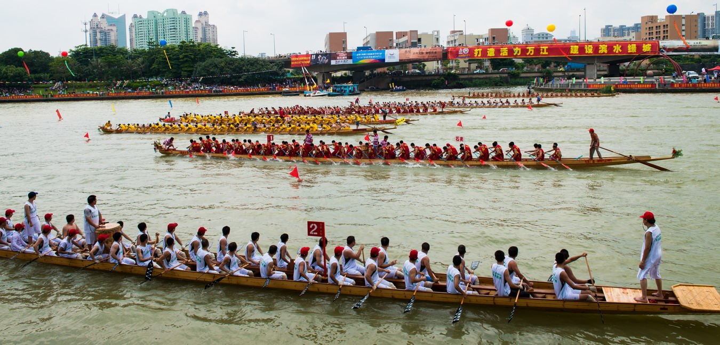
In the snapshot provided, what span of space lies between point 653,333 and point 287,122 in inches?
1152

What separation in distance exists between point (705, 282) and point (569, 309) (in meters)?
3.41

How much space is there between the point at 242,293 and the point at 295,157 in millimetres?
12933

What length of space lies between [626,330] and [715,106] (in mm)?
40870

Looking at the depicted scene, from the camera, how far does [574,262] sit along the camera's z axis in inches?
441

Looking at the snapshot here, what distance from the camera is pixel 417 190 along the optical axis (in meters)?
17.6

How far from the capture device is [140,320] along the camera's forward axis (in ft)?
31.3

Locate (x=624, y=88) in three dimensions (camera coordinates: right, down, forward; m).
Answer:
(29.27, -9.35, 60.03)

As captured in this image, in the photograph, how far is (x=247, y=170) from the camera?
22.1 m

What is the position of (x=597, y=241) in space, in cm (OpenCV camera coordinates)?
(537, 156, 1230)

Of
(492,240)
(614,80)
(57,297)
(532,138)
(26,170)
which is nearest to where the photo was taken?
(57,297)

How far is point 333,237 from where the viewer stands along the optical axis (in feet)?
44.3

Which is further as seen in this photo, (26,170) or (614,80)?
(614,80)

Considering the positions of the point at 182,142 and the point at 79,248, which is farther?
the point at 182,142

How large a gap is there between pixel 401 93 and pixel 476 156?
5693 centimetres

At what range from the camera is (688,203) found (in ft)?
49.5

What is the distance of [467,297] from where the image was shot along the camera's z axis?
8820 mm

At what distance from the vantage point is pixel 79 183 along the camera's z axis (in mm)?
20797

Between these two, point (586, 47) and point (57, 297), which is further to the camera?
point (586, 47)

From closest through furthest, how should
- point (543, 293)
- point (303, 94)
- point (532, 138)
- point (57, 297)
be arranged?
point (543, 293) → point (57, 297) → point (532, 138) → point (303, 94)

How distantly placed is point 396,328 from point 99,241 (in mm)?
6441

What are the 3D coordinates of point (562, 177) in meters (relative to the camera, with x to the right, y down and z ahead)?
(6.88, 0.17, 18.47)

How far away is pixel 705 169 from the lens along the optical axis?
19438mm
